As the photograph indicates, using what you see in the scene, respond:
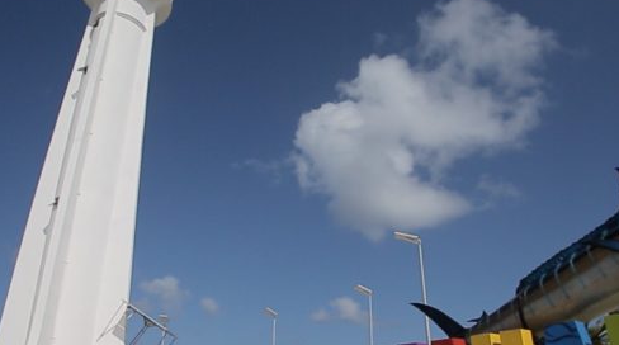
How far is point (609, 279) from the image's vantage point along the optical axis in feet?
30.5

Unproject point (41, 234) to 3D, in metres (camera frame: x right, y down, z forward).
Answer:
(-13.90, 3.23, 28.60)

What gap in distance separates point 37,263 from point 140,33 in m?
14.3

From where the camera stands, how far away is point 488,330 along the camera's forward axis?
11961 millimetres

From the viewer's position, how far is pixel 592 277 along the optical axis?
9507mm

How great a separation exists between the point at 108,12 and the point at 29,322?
56.9 feet

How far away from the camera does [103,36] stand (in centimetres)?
3096

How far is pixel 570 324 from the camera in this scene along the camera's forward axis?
340 inches

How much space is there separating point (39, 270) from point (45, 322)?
135 inches

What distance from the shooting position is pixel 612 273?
9.23 meters

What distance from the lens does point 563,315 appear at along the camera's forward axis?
1008 cm

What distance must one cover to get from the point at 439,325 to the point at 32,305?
21.3m

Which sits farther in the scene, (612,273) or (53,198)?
(53,198)

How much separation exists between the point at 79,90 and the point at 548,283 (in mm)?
28008

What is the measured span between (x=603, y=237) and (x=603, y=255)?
31 centimetres

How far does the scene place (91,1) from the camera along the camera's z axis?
1407 inches

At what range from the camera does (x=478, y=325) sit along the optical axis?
40.6 ft

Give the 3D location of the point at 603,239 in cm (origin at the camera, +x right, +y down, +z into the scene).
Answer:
(510, 117, 939)

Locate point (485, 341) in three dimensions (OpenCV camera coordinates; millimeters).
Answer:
(3132, 3024, 9571)
